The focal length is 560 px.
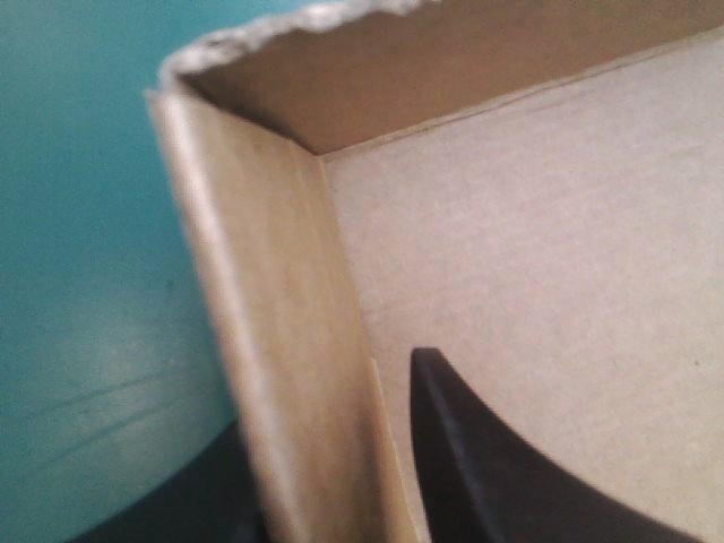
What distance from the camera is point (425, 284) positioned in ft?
0.516

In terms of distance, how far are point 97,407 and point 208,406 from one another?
0.106 feet

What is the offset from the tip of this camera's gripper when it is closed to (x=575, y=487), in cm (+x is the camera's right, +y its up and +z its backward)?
(2.5, 0.2, 5.1)

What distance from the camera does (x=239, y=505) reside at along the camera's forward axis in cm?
6.6

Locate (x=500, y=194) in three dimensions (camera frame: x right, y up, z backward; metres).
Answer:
(0.040, 0.014, -0.156)

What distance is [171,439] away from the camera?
16.8 centimetres

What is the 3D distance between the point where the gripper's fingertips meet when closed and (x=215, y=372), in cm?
6.5

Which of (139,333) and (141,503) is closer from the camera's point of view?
(141,503)

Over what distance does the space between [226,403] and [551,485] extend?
0.119 metres

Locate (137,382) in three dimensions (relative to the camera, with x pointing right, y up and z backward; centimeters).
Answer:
(-6.5, -4.1, -16.6)

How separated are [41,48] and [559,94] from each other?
0.477 feet

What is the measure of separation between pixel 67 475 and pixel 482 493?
149 millimetres

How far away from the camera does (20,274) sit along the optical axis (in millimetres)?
165

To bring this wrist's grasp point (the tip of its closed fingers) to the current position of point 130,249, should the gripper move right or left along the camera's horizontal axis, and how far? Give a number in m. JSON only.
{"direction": "left", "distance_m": 0.068}

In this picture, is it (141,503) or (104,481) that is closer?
(141,503)

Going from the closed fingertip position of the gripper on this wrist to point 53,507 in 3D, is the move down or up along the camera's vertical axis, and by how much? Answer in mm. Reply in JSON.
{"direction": "down", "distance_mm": 48}

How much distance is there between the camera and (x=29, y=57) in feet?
0.524

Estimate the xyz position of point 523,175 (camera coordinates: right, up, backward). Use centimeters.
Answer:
(4.6, 1.9, -15.6)

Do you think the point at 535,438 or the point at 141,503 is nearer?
the point at 141,503

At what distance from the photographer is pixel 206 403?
0.551 ft

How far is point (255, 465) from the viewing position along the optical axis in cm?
7.5

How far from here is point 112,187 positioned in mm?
163

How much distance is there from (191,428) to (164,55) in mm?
109

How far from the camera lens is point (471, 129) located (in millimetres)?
155
